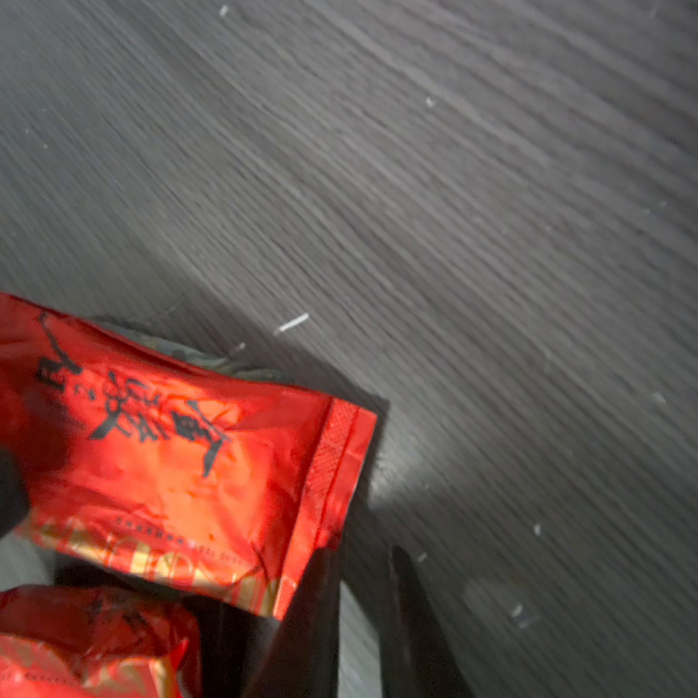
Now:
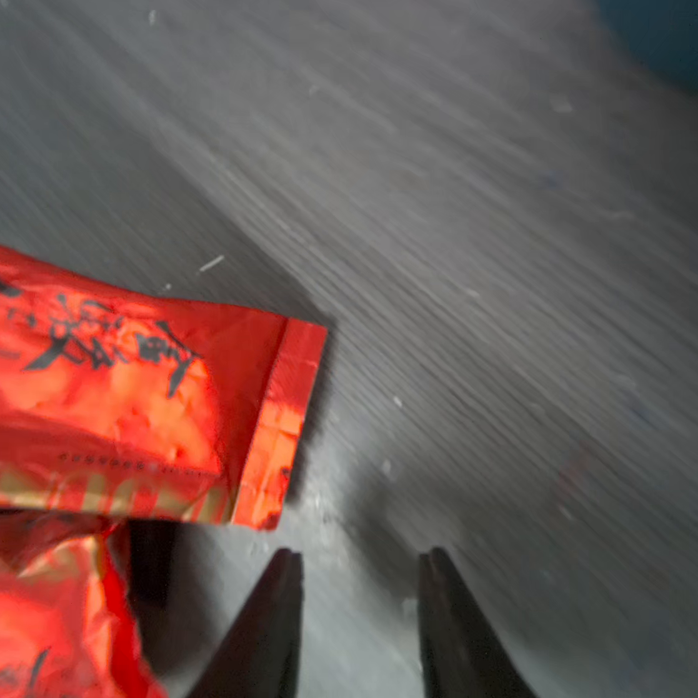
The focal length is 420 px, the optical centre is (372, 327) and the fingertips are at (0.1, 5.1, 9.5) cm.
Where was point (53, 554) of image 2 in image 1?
[118, 668]
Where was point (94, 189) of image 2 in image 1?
[157, 223]
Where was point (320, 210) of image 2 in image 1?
[435, 265]
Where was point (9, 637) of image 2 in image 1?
out of view
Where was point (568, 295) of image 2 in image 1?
out of view
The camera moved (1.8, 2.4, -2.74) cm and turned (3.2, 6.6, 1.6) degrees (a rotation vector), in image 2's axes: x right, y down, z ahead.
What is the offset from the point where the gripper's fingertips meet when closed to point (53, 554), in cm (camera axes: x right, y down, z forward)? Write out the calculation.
Match in image 1: (118, 668)
Lens distortion: small
Without the rotation = (118, 668) rotated by (-3.2, -6.6, -1.6) degrees = (42, 749)
Disparity in y = 749 − 554 = 195 px
Pixels from centre = 749 − 327 = 422 px
Depth = (focal length × move down − pixels from centre × move ahead) ÷ disparity = (420 × 2.4 − 422 × (-2.74)) ÷ 195 = (1008 − (-1156.28)) ÷ 195 = 2164.28 ÷ 195 = 11.1 cm
Right of the camera ≈ -8.4 cm
Down from the camera ≈ 5.6 cm
From the fingertips = (right, down, depth) − fingertips = (-8.4, 5.6, 11.1) − (0.1, 5.1, 9.5) = (-8.5, 0.5, 1.6) cm
If I closed now, would that point be between the fingertips? no
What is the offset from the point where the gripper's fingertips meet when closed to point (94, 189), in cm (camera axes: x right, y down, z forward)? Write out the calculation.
Match in image 1: (157, 223)
Lens distortion: small
Without the rotation = (157, 223) rotated by (-3.2, -6.6, -1.6) degrees = (92, 248)
Disparity in y = 248 − 189 = 59 px
Pixels from centre = 248 − 327 = -79 px
Depth = (focal length × move down − pixels from centre × move ahead) ÷ disparity = (420 × 2.4 − (-79) × (-2.74)) ÷ 59 = (1008 − 216.46) ÷ 59 = 791.54 ÷ 59 = 13.4 cm
Right of the camera ≈ -8.8 cm
Down from the camera ≈ -4.1 cm
From the fingertips = (right, down, depth) − fingertips = (-8.8, -4.1, 13.4) − (0.1, 5.1, 9.5) = (-8.9, -9.2, 3.9) cm
If I closed now, would that point be between the fingertips? no
